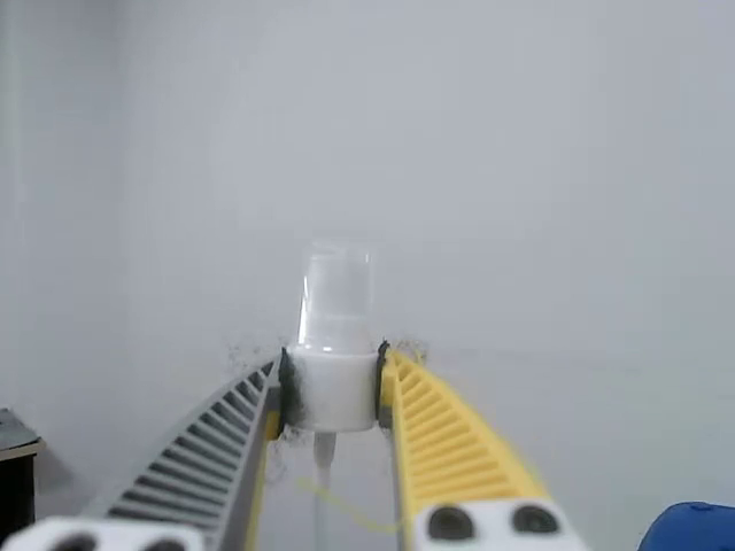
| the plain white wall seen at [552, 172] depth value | 580 mm |
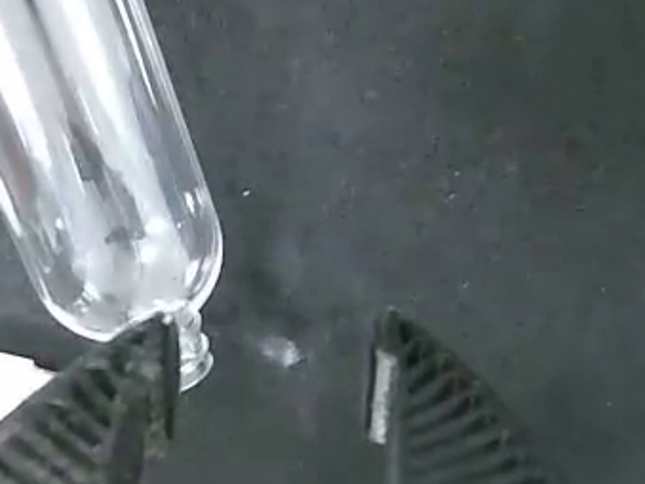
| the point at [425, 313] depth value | 217 mm |
